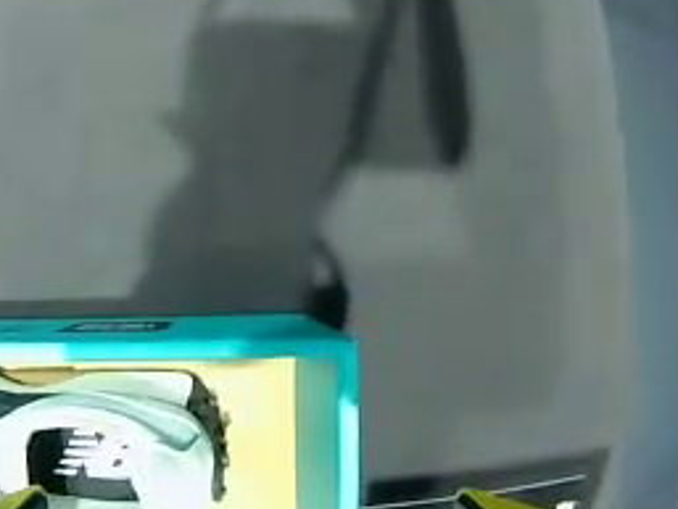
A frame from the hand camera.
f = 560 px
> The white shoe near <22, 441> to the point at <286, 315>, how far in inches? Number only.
7.2
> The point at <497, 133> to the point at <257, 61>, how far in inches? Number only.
7.0
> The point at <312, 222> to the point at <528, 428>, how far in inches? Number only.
8.9
